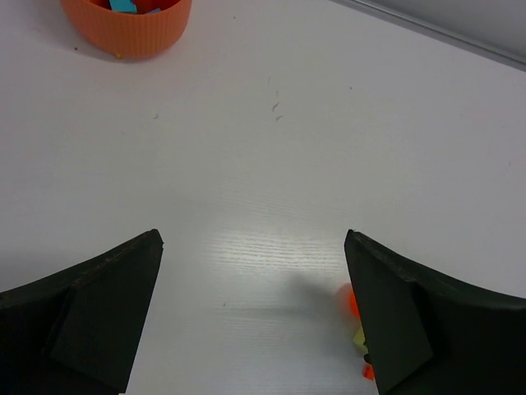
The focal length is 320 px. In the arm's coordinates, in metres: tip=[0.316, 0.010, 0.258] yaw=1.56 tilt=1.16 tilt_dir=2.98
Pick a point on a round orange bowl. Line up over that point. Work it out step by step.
Round orange bowl: at (141, 34)
Spot straight below the gripper: (192, 266)
Offset right in the image ≈ -0.075 m
Offset up in the image ≈ 0.241 m
Image right, in the arm's axes = (cos(yaw), sin(yaw)) = (cos(1.56), sin(1.56)) = (0.011, 1.000)
Image up, in the arm's axes = (-sin(yaw), cos(yaw)) = (-1.000, 0.011)
Move = offset right × image right + offset up × image up = -0.075 × (0.011, 1.000) + 0.241 × (-1.000, 0.011) = (-0.242, -0.072) m
Goal = tip + move = (0.316, 0.010) + (-0.242, -0.072) = (0.074, -0.062) m
Distance to move = √((-0.242)² + (-0.072)²) = 0.252 m
Lined up before moving (within 0.02 m)? 0.252 ≥ 0.02, so no
